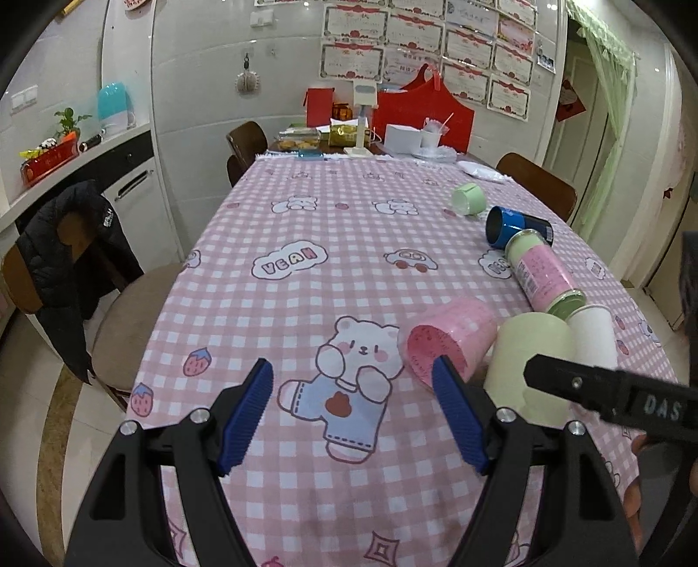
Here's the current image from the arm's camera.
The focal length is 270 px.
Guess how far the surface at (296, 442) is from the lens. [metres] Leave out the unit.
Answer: 0.168
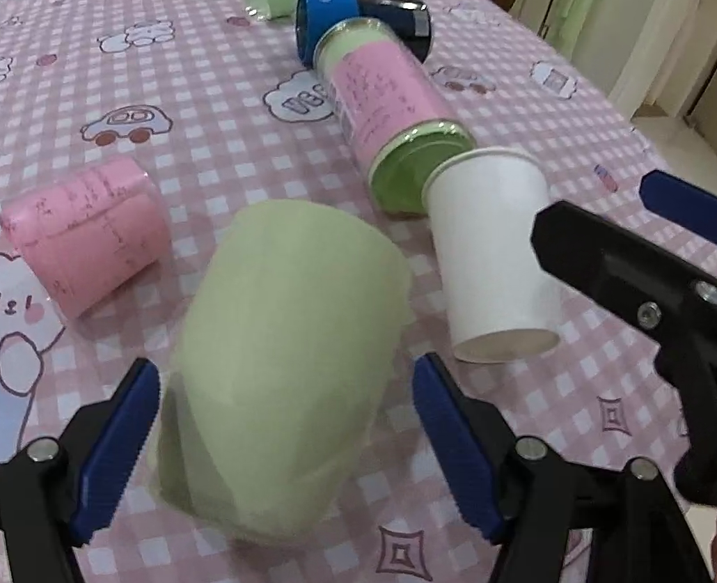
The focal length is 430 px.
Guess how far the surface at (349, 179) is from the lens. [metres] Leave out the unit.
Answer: 0.264
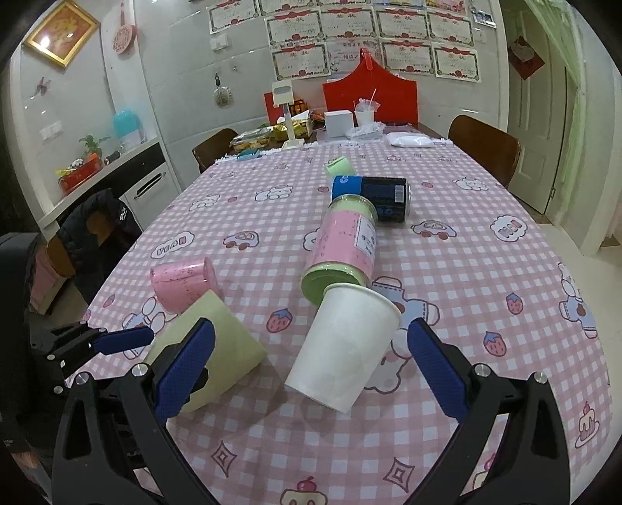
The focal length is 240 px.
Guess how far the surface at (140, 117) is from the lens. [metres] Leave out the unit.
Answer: 1.090
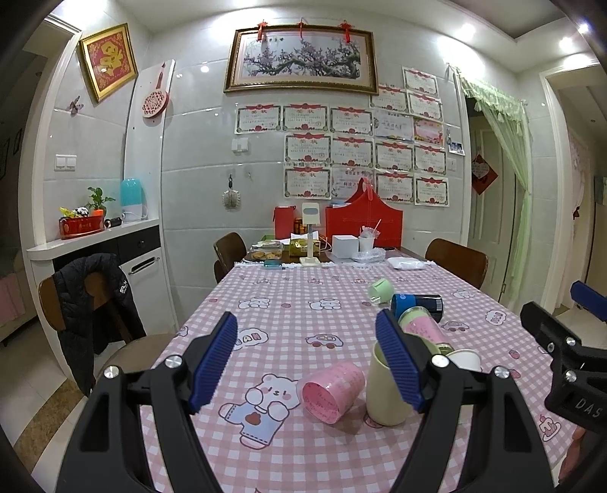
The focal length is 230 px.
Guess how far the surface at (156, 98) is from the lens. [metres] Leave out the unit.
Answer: 1.058
